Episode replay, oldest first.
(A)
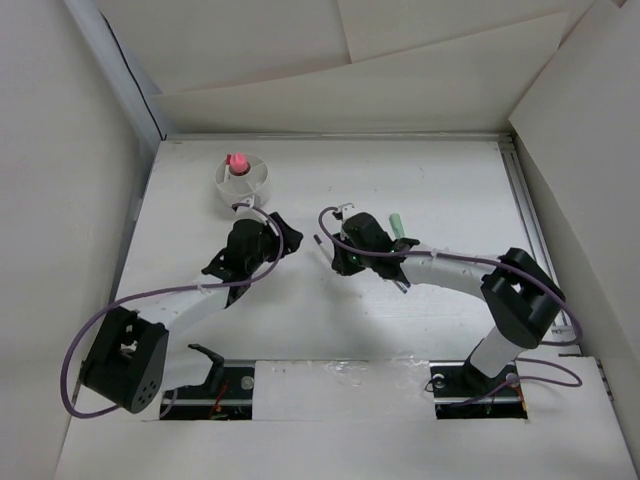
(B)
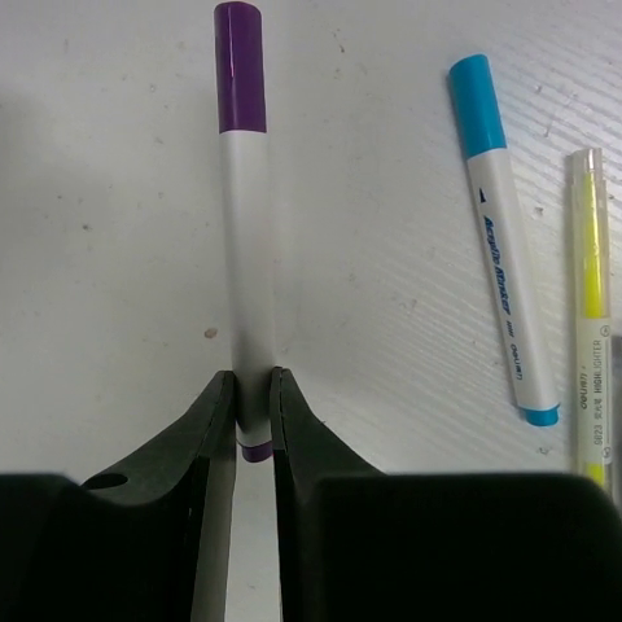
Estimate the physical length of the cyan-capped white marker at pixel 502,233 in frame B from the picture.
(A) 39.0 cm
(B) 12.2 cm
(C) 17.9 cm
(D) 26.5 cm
B

